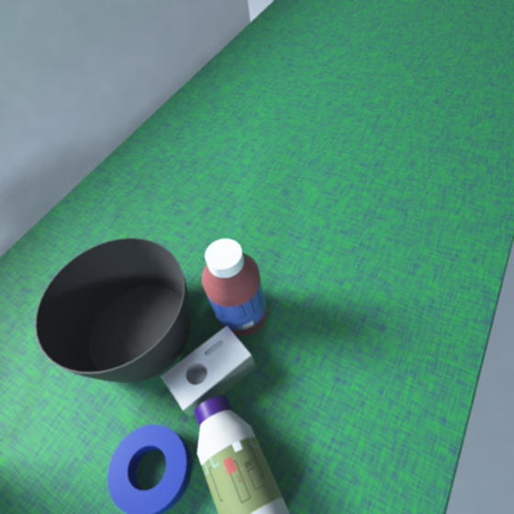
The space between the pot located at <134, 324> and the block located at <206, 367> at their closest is 10mm.
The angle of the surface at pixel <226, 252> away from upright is 90 degrees.
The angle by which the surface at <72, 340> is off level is 77 degrees.
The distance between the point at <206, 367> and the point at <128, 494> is 110mm.
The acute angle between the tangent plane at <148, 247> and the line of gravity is 6 degrees.
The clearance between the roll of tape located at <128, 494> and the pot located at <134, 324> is 41mm.
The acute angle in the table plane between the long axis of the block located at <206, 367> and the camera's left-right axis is 38 degrees.
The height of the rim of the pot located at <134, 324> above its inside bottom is 70mm.
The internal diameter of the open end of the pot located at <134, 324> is 133mm.
